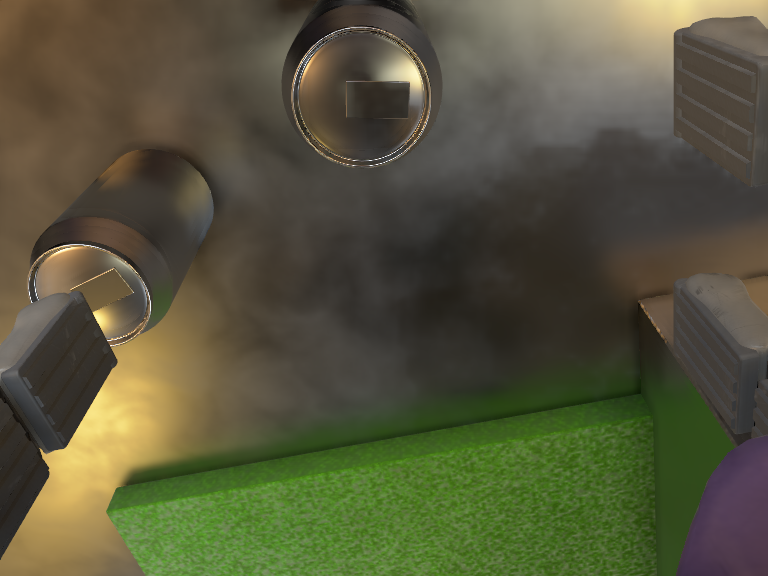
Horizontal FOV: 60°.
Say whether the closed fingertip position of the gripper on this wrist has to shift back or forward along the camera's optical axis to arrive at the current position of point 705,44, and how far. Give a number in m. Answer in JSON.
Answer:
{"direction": "back", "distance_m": 0.036}

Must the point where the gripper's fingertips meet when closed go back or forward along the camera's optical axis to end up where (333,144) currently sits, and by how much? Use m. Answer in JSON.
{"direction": "forward", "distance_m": 0.114}

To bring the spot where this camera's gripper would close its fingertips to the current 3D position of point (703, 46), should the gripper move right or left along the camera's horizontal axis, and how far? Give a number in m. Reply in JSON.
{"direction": "right", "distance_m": 0.056}

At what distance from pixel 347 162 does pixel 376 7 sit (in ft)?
0.190

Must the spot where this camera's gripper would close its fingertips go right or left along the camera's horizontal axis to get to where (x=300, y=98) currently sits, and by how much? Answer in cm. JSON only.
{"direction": "left", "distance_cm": 3.0}

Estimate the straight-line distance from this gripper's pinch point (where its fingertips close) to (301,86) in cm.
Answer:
12.9

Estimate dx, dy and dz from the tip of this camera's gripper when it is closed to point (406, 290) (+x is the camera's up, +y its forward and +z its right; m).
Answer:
(-0.006, 0.284, 0.017)

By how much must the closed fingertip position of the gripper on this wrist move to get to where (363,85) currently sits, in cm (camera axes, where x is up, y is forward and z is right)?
(7.2, 10.2, -0.6)

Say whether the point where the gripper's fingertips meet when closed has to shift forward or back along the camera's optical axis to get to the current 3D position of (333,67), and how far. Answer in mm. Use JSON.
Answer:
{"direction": "forward", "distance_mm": 100}

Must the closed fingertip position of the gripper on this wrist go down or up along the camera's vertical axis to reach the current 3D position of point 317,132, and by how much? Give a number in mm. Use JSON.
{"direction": "up", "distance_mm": 56}

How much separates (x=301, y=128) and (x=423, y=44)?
5.6 centimetres

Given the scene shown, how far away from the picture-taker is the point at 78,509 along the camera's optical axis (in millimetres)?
526

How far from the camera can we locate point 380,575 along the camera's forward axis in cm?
53.4

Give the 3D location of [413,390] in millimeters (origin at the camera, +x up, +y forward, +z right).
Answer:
(-73, 472, 21)

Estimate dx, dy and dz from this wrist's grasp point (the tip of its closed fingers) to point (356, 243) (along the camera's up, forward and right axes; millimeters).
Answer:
(24, 266, -15)

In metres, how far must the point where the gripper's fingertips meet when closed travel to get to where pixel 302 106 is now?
0.128

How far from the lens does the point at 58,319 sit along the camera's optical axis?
0.452ft

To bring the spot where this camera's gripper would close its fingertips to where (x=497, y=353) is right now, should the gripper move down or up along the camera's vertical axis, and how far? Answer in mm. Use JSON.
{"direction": "down", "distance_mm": 49}

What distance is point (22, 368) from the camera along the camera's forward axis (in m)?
0.124

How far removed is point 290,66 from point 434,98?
56 mm
